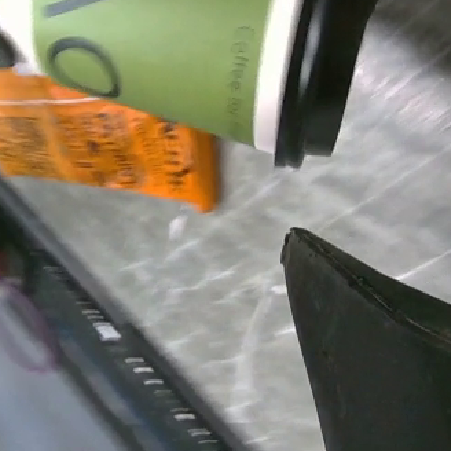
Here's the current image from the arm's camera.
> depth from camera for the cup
From the viewpoint of this photo, the cup is 14.8 centimeters away.
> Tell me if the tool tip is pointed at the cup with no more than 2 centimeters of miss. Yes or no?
No.
